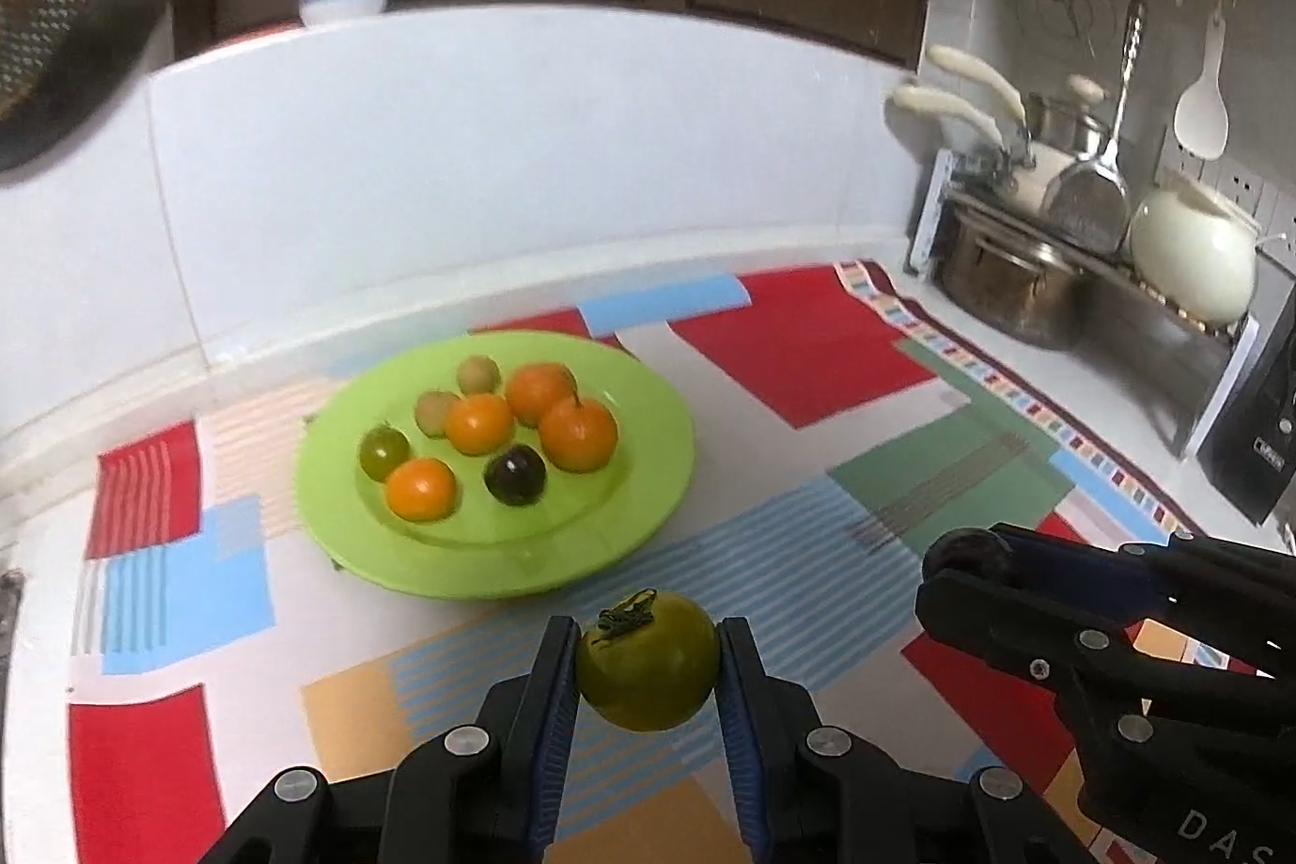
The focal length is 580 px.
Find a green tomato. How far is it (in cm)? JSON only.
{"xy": [645, 670], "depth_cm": 10.6}
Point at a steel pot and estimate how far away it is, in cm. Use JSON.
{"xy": [1009, 290], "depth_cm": 49.9}
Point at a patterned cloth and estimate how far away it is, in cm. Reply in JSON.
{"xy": [851, 374], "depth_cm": 41.8}
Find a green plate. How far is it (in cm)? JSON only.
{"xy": [653, 451], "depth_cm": 30.9}
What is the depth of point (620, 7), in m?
0.35
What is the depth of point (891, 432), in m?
0.37
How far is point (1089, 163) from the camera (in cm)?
38.4
